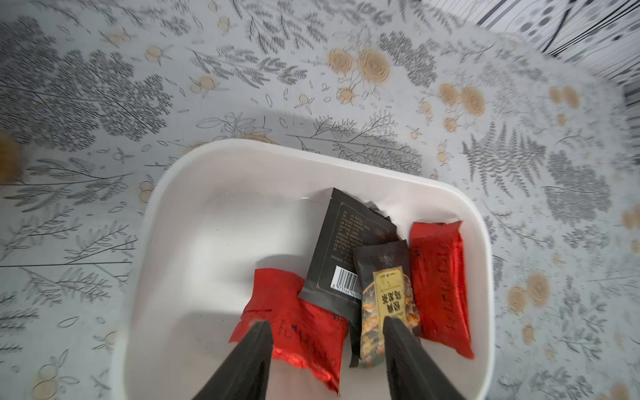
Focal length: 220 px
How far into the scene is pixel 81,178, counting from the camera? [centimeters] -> Around 16.9 cm
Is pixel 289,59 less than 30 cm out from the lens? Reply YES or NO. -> YES
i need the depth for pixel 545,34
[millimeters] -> Around 342 mm
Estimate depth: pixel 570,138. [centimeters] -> Around 34.6 cm
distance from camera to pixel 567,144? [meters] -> Around 0.341 m
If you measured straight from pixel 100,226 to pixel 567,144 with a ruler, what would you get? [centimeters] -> Around 57.3 cm
